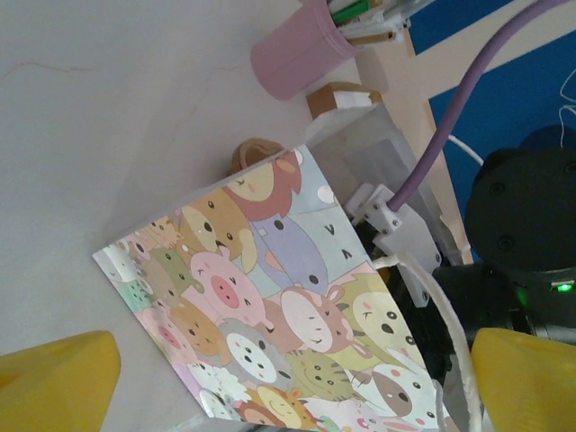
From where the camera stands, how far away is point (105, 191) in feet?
1.170

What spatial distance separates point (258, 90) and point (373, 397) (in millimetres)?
489

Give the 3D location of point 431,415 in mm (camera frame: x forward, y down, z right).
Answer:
(195, 111, 80)

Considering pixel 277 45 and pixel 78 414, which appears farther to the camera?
pixel 277 45

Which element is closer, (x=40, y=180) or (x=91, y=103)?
(x=40, y=180)

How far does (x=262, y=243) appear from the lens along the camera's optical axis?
191 millimetres

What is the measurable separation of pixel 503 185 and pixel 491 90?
708mm

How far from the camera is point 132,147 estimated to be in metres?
0.390

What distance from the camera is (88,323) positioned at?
31.6 cm

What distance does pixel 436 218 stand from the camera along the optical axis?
273 millimetres

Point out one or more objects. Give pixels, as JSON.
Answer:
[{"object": "white handle cord", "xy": [441, 311]}]

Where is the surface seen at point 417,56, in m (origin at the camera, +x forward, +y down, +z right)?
(0.827, -0.375, 0.303)

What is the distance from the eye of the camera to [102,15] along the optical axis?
40.3 centimetres

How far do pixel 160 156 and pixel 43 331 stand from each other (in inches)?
8.37

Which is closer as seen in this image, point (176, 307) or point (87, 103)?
point (176, 307)

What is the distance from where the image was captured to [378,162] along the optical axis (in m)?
0.261

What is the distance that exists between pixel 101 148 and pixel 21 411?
35.1 cm

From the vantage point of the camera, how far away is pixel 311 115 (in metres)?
0.668
